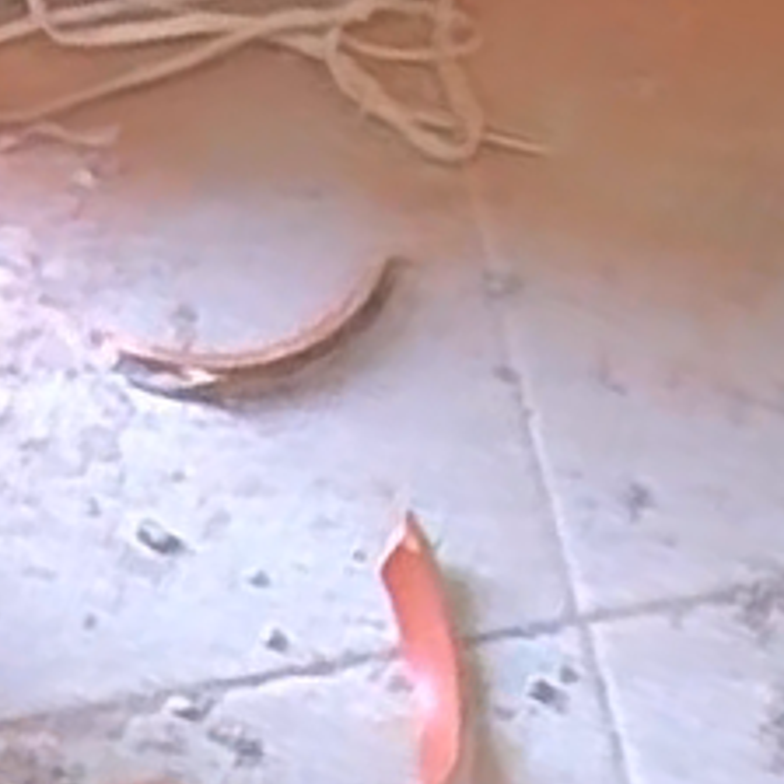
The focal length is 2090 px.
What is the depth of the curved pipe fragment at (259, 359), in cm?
61.7
